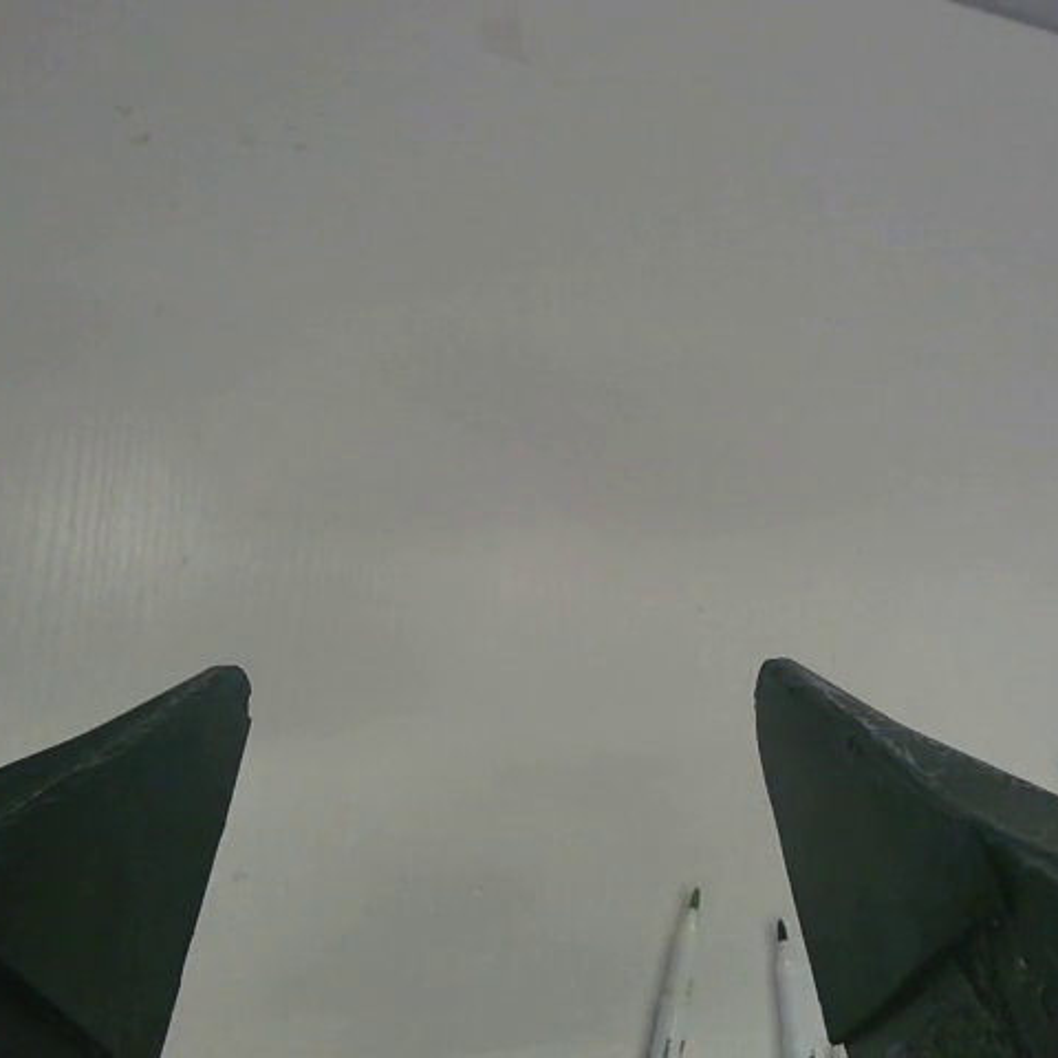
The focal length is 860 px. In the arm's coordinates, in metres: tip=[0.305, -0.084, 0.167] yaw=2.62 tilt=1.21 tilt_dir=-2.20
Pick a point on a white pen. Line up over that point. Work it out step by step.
White pen: at (675, 1003)
Spot straight below the gripper: (391, 769)
Gap right in the picture ≈ 0.099 m
Gap up in the picture ≈ -0.074 m
Picture right, in the arm's axes = (cos(yaw), sin(yaw)) = (cos(2.62), sin(2.62)) = (-0.867, 0.498)
Picture up, in the arm's axes = (-sin(yaw), cos(yaw)) = (-0.498, -0.867)
Move = gap right × picture right + gap up × picture up = 0.099 × (-0.867, 0.498) + (-0.074) × (-0.498, -0.867) = (-0.049, 0.113) m
Goal = tip + move = (0.305, -0.084) + (-0.049, 0.113) = (0.256, 0.029) m
Distance to move = √((-0.049)² + 0.113²) = 0.123 m
Lined up to begin with (within 0.02 m)? 0.123 ≥ 0.02, so no
